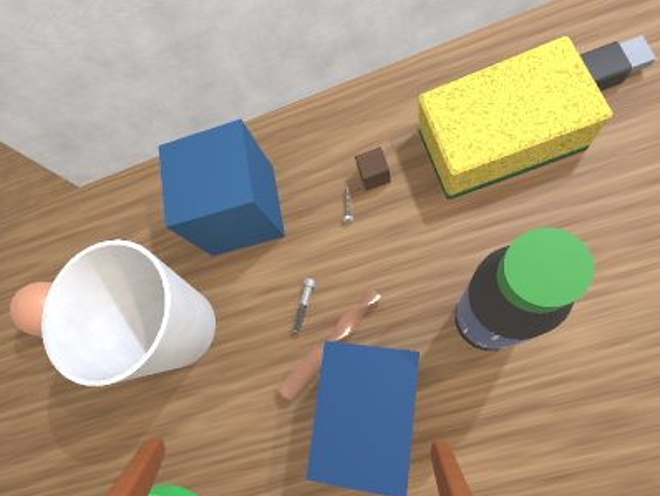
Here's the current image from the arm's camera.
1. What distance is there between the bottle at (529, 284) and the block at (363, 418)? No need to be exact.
0.11 m
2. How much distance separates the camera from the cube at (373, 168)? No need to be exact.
0.29 m
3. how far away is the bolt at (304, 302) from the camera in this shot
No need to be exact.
0.28 m
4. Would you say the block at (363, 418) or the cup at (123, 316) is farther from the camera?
the cup
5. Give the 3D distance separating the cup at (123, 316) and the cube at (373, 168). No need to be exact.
0.21 m
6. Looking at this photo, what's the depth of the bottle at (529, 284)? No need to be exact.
0.14 m
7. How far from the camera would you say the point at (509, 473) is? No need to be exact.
0.22 m
